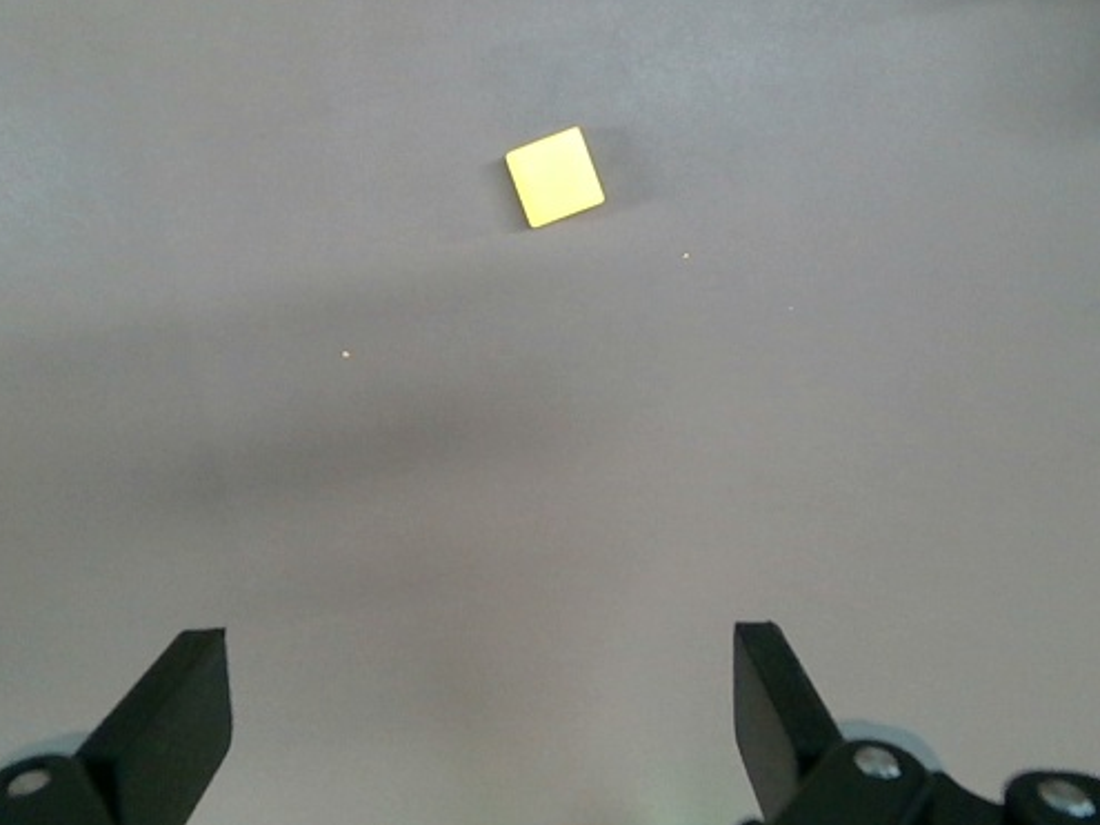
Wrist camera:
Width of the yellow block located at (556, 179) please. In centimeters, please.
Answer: 4.7
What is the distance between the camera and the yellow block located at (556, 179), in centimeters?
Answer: 52.7
